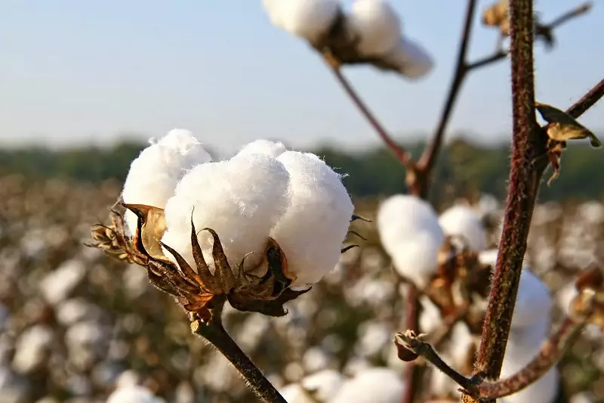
Q: Could you tell me how far apart the fluffy cotton lock located at (312, 218) and the green leaf located at (565, 125) really are?
A: 8.1 centimeters
Q: How broad is the fluffy cotton lock located at (312, 218)?
A: 2.2 centimeters
Q: How far is the green leaf located at (565, 125) from me, looking through this camera?
A: 32.4 centimeters
